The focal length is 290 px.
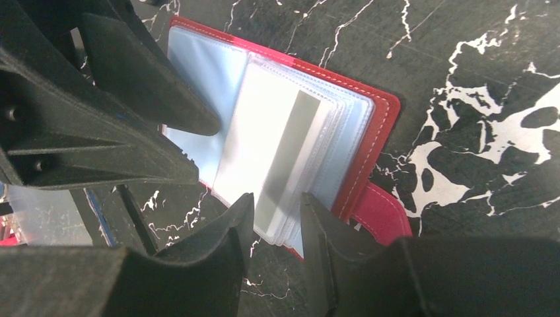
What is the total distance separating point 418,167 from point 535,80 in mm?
49

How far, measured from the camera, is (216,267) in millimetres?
62

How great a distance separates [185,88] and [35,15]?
0.071 m

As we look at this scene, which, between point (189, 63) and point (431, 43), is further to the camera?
point (189, 63)

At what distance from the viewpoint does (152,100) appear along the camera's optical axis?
0.169 meters

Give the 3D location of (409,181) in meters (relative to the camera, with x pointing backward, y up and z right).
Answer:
(-0.128, -0.009, 0.058)

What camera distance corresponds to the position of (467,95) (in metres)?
0.109

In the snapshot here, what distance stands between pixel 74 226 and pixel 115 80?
0.353 metres

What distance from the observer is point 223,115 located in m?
0.174

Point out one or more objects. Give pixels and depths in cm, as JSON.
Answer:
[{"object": "whitish card", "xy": [267, 142], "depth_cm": 15.6}]

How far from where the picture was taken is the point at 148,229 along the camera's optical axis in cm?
28.1

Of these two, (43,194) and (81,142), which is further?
(43,194)

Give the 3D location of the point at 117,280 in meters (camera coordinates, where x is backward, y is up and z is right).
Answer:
(-0.031, -0.013, -0.018)

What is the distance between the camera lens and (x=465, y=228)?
0.386ft

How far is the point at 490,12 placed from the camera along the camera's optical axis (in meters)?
0.101

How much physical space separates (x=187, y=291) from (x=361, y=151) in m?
0.101

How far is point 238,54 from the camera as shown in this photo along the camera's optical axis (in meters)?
0.161

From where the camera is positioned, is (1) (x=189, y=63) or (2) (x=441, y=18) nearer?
(2) (x=441, y=18)
